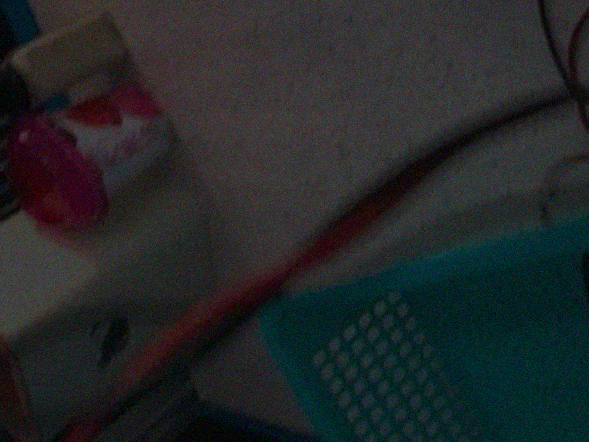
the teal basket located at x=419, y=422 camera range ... 604 mm
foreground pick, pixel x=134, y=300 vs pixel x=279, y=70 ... pixel x=279, y=70
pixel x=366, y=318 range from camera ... 594 mm
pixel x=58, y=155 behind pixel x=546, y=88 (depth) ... 149 mm
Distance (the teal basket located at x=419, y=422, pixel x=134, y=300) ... 233 mm
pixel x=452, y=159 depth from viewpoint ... 537 mm
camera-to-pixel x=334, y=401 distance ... 579 mm
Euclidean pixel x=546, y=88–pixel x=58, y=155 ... 333 mm
